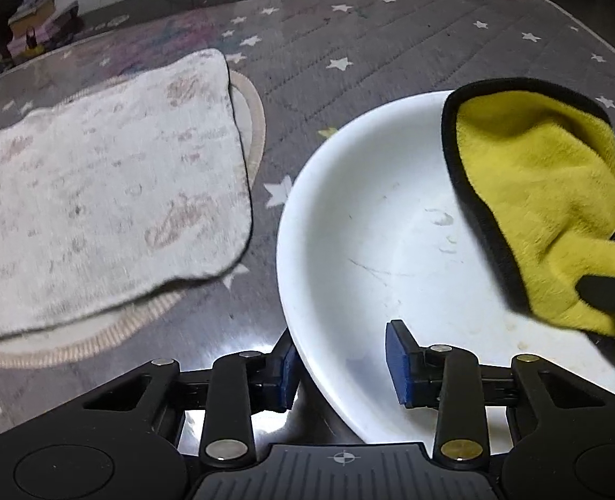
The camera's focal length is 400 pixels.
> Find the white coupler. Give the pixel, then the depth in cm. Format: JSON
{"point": null, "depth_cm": null}
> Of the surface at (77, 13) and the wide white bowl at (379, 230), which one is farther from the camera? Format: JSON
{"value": "surface at (77, 13)"}
